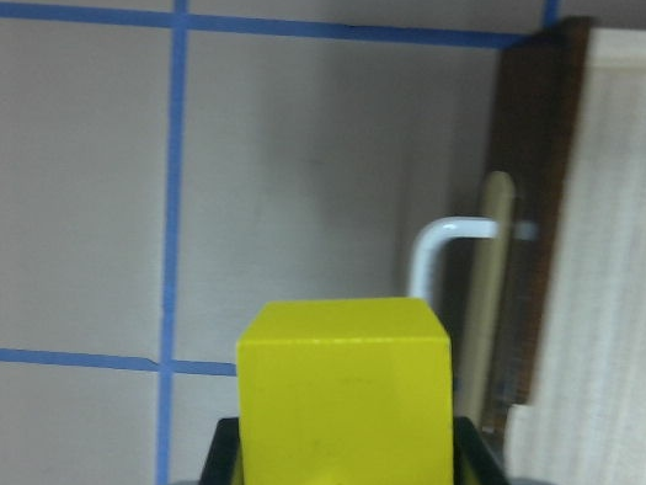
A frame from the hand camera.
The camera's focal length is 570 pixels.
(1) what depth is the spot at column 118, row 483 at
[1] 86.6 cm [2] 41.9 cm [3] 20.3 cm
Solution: 2
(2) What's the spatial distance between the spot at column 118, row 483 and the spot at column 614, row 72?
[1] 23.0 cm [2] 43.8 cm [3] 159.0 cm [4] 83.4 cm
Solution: 2
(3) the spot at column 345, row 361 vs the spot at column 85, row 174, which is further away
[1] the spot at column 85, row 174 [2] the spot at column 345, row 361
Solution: 1
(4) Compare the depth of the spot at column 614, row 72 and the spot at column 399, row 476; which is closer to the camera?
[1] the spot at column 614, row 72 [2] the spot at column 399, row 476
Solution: 2
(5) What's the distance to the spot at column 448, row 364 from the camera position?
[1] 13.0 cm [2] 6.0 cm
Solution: 1
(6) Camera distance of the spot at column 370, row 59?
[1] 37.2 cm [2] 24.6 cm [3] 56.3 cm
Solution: 1
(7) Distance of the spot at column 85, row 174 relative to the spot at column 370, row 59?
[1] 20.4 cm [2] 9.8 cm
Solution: 1
